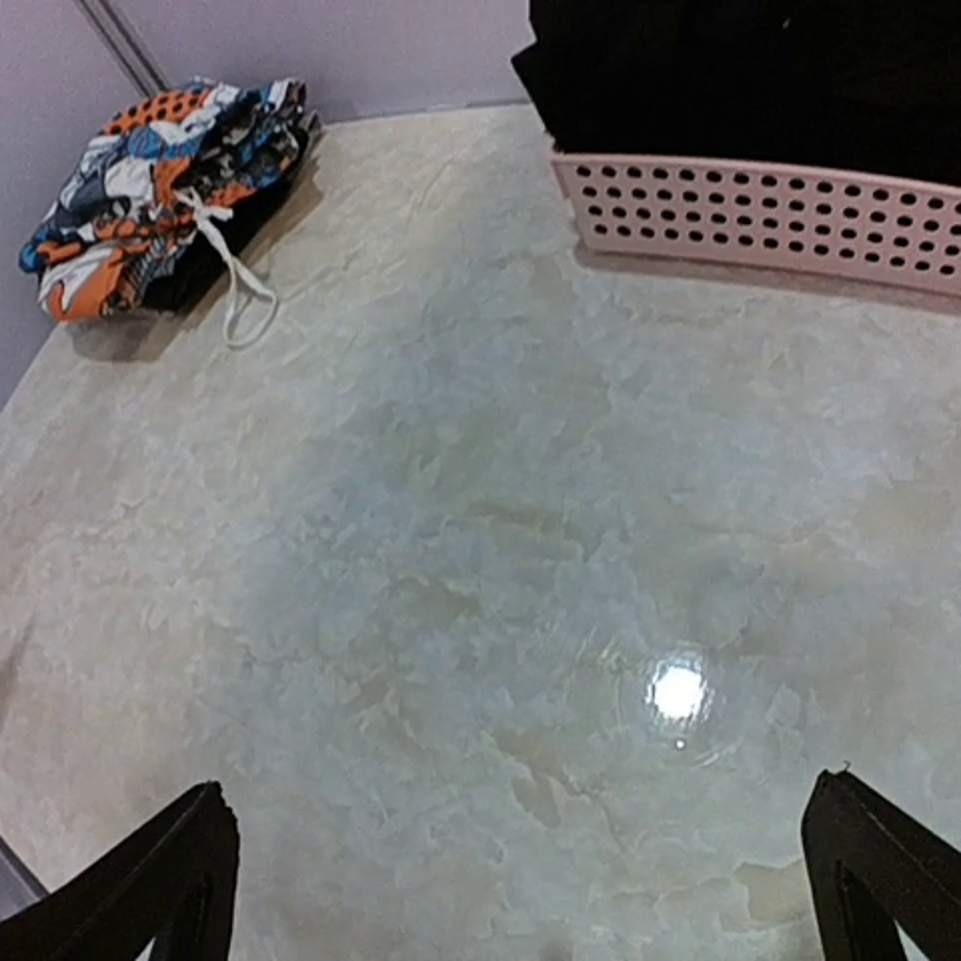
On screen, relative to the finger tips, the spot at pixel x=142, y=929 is lower.
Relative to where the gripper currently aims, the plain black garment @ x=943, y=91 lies 9 inches to the right and 6 inches up.
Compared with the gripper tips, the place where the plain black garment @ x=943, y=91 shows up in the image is higher.
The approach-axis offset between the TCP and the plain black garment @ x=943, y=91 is 10 inches.
